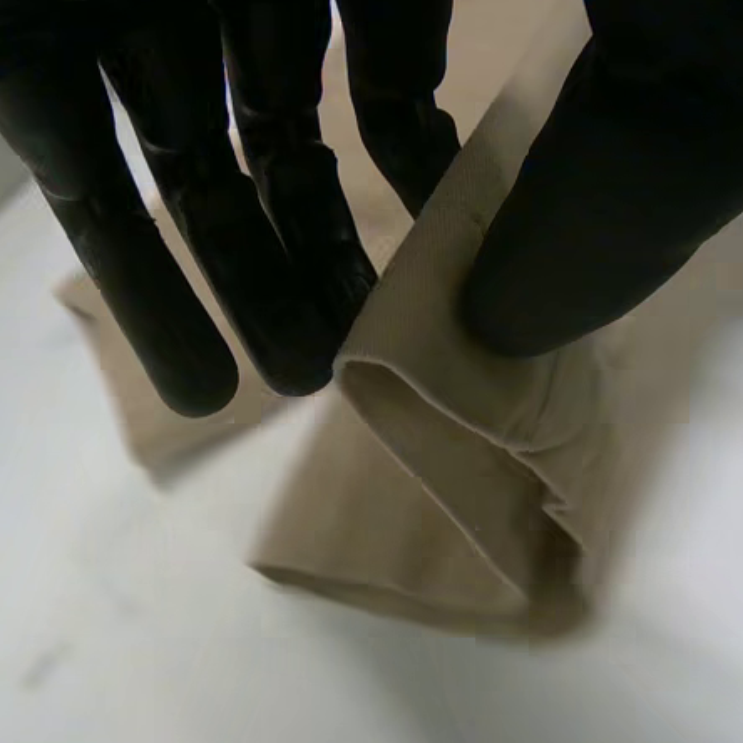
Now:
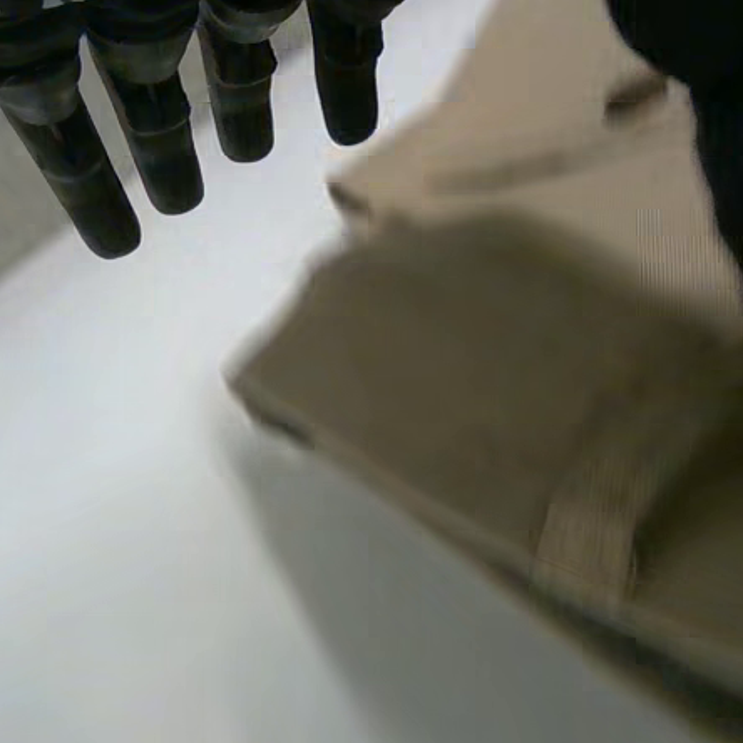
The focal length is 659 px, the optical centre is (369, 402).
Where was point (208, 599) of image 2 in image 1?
[101, 504]
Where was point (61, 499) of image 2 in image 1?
out of view
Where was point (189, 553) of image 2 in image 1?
[84, 488]
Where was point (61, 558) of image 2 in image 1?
[3, 518]
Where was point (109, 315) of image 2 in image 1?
out of view
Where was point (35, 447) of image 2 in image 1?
out of view
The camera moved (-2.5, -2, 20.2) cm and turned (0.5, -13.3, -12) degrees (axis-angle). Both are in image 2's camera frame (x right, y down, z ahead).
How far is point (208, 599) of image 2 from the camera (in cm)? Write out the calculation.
Match in image 1: (101, 504)
Lens distortion: small
Without the rotation = (101, 504) rotated by (-0.5, 13.3, 12) degrees = (251, 464)
Disparity in y = 464 - 599 = -135 px
Pixels from centre = 464 - 402 = 62 px
Depth = (focal length * move down - pixels from centre * move ahead) / disparity = (659 * (-2) - 62 * 20.2) / (-135) = (-1318 - 1252.4) / (-135) = -2570.4 / (-135) = 19.0 cm
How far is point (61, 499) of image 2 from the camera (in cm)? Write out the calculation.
Match in image 1: out of view, so can't triangulate
Depth: about 26.9 cm
